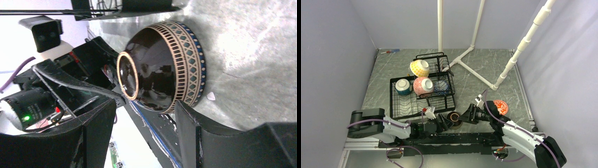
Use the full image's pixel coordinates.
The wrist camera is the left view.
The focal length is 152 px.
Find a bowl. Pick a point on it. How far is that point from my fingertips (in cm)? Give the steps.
Where the fingertips would meet: pixel (145, 102), depth: about 14.9 cm
Bowl: pixel (164, 80), depth: about 13.5 cm
Forward = object depth - fingertip depth = 13.5 - 14.9 = -1.4 cm
Right of the fingertips: about 1.8 cm
Down from the fingertips: about -2.1 cm
Total distance = sqrt(forward^2 + right^2 + down^2) = sqrt((-1.4)^2 + 1.8^2 + (-2.1)^2) = 3.1 cm
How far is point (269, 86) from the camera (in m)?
0.103
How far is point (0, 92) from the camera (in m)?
0.301
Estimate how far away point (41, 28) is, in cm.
21.1
